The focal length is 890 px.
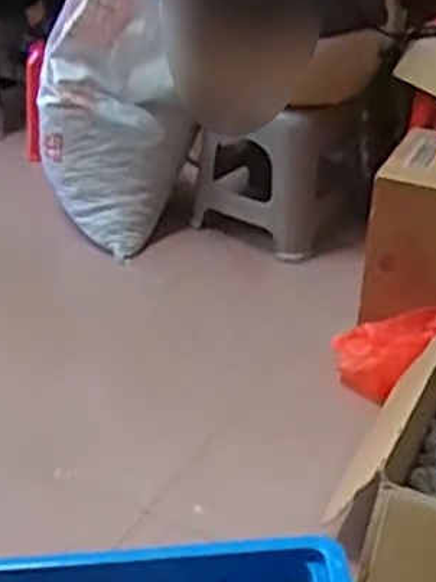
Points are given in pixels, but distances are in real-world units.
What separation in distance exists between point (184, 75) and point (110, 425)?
762 millimetres

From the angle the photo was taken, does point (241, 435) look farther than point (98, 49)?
Yes

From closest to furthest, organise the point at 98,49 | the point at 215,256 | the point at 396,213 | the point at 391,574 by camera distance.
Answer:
the point at 391,574 → the point at 396,213 → the point at 98,49 → the point at 215,256

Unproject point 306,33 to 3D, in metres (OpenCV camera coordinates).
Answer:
(0.186, -0.534, 1.906)

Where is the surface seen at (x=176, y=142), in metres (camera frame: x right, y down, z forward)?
(-0.090, -0.324, 1.989)

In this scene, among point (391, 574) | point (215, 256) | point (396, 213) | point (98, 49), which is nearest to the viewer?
point (391, 574)

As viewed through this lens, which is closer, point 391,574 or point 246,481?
point 391,574

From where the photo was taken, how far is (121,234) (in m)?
1.883

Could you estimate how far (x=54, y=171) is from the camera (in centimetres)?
190.0

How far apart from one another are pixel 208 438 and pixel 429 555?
40.20 inches

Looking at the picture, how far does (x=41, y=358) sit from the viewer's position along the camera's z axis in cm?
182.6

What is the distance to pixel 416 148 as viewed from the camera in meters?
1.555

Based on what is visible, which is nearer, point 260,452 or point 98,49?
point 98,49

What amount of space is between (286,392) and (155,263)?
1.444ft

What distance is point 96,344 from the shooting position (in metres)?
1.902

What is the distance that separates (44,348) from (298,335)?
0.592m

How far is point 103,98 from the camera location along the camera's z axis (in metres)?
1.828

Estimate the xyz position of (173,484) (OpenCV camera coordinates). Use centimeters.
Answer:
(-10.0, 43.9, 200.0)

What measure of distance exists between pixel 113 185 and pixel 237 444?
0.657 metres

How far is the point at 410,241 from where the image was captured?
1.569m

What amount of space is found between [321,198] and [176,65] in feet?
1.333

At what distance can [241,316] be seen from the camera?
2.038 metres

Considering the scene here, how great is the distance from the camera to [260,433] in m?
2.069
